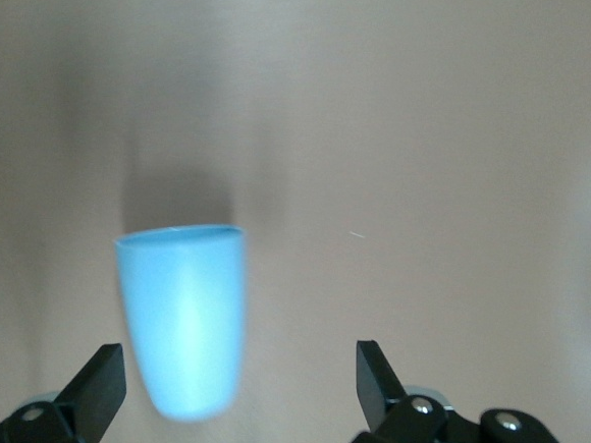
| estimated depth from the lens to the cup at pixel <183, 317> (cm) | 20 |
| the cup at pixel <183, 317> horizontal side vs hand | left |
